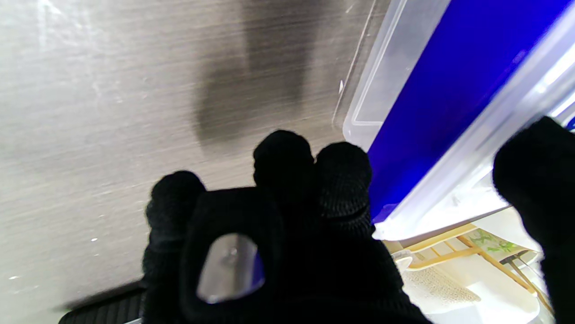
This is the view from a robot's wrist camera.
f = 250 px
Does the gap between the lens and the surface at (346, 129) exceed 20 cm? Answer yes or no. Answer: no
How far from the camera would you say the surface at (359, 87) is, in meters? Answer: Looks like 0.142 m.
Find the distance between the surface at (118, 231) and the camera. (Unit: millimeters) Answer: Estimated at 170 mm.
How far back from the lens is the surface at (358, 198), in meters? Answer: About 0.092 m from the camera.
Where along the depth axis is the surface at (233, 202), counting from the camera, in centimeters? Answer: Around 7.1 cm.
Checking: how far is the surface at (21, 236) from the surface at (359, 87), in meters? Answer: Somewhere around 0.217 m.
